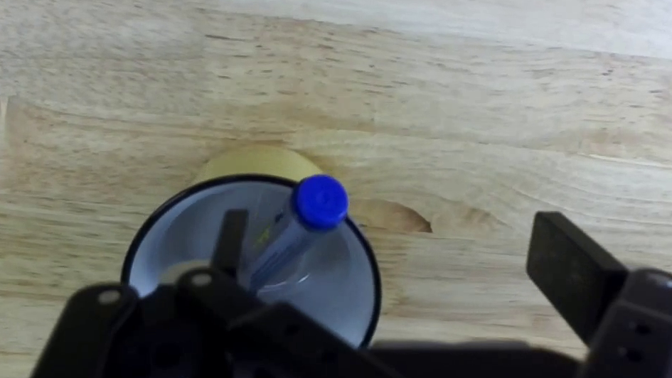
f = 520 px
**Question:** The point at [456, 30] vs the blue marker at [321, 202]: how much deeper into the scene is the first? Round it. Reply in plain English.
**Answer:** It's 0.10 m farther away.

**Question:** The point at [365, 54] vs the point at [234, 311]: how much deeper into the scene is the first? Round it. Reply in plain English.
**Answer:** It's 0.16 m farther away.

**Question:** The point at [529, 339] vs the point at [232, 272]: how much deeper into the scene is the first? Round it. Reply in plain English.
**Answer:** It's 0.19 m farther away.

